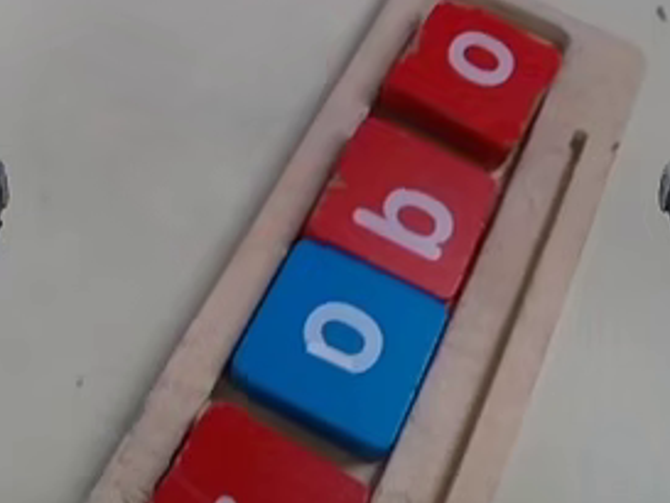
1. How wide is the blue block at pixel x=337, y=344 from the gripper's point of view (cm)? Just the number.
3.2
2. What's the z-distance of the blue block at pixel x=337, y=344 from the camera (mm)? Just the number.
172
